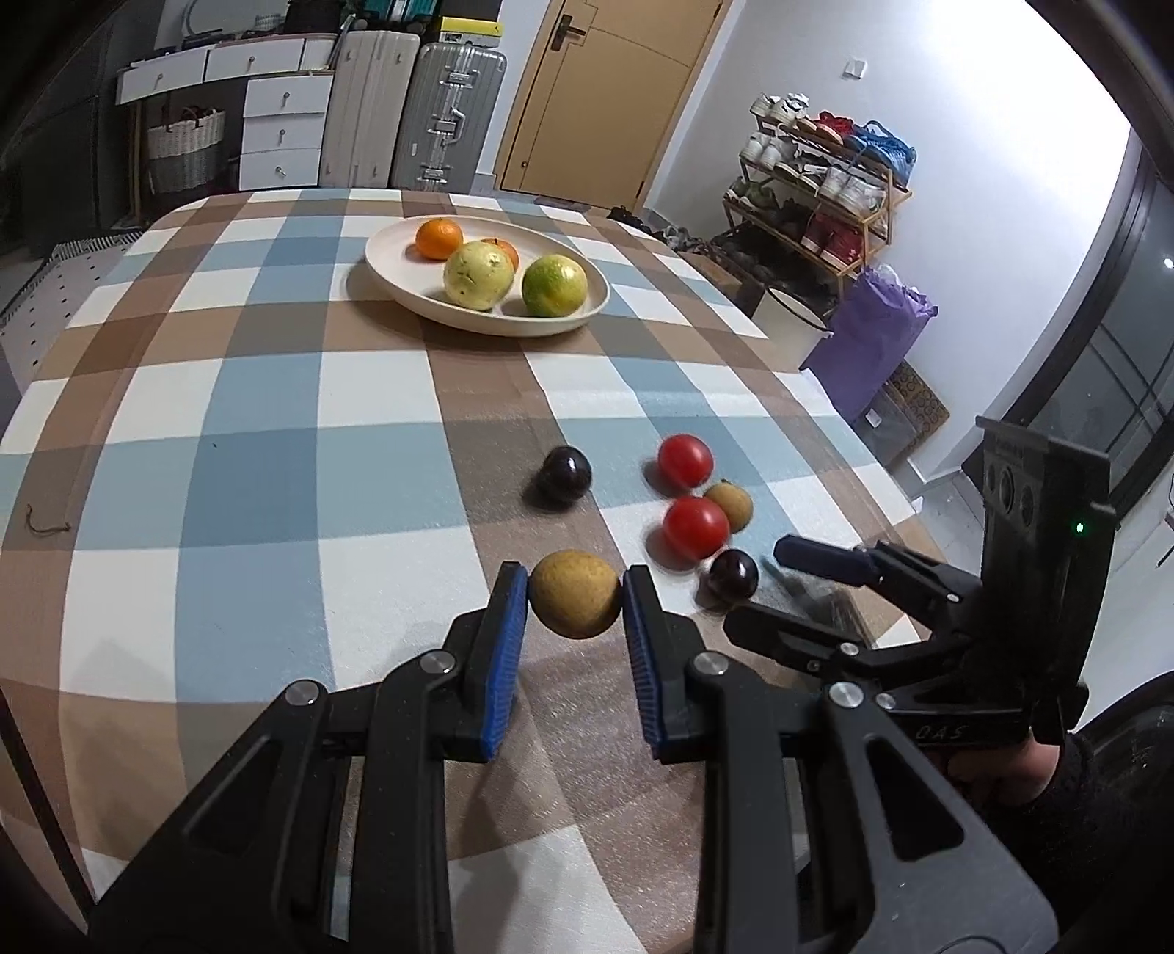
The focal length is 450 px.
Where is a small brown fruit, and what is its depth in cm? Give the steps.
Location: (572, 584)
Endpoints: (574, 550), (574, 638)
Apparent size = 638 - 550 = 88 px
Actual size ≈ 2.4 cm
Distance = focal length · actual size / apparent size = 450 · 2.4 / 88 = 12.3 cm
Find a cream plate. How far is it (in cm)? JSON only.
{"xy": [413, 276], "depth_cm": 35.9}
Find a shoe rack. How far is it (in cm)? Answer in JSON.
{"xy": [874, 230], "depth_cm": 134.8}
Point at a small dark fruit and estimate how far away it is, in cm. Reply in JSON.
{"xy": [731, 577], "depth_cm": 22.1}
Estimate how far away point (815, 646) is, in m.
0.153
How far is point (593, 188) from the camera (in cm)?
252.7
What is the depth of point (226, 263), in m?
0.299
